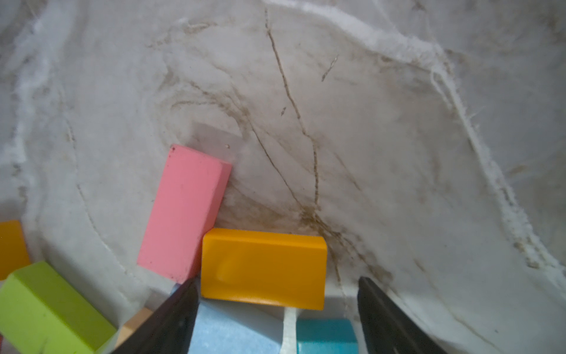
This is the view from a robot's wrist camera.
Operator: Planning a pinch grasp: is the pink block @ (195,175) narrower than the 5 cm finger gap? Return a boolean.
Robot: true
Operator: real length of the pink block @ (195,175)? [centimetres]
Robot: Around 6.0 cm, longest side.
Operator: Depth reading at the pink block @ (195,175)? [centimetres]
Robot: That's 9.5 cm.
